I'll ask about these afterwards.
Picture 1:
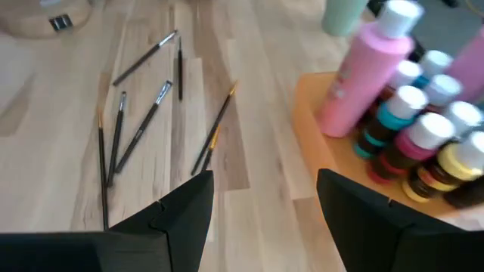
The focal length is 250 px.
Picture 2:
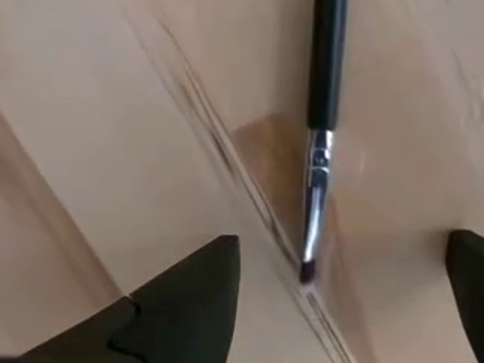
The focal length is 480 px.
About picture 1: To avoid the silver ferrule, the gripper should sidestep right.
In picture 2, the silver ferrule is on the right.
